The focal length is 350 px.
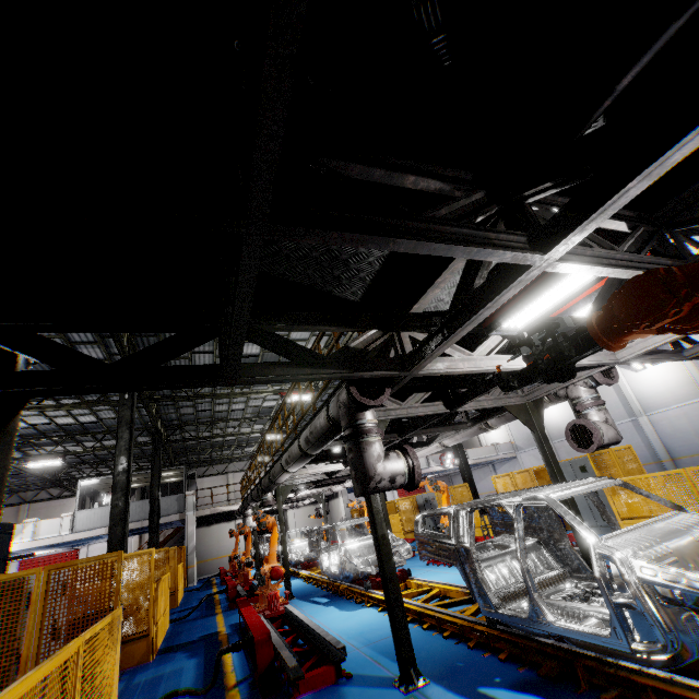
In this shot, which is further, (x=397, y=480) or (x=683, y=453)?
(x=683, y=453)

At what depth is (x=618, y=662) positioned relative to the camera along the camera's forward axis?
342cm

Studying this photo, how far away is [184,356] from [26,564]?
93.3 ft

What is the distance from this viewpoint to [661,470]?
76.5ft

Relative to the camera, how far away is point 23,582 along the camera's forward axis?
16.3 ft

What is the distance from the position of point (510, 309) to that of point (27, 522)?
27910mm

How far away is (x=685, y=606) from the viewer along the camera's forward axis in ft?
9.34

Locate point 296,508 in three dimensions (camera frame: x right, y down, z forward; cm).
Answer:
(-434, 1301, 2861)

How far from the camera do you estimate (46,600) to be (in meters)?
4.95

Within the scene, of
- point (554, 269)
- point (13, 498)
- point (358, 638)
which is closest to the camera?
point (554, 269)

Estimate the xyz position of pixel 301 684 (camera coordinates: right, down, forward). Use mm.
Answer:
(-639, 4505, 4703)

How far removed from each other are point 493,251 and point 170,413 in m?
21.4

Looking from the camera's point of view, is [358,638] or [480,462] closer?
[358,638]

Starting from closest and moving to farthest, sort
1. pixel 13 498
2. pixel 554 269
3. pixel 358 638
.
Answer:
pixel 554 269 < pixel 358 638 < pixel 13 498

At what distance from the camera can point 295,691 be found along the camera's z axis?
470 cm

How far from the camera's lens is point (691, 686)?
9.51ft

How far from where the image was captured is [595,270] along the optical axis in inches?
108

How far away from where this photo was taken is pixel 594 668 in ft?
12.0

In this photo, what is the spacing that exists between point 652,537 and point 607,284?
2.66 meters

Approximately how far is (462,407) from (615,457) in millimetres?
6678

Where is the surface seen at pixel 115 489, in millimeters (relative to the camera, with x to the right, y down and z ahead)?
(-6939, 4157, 10352)

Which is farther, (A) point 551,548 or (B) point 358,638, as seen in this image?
(B) point 358,638

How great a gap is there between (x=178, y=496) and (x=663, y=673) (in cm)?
2553
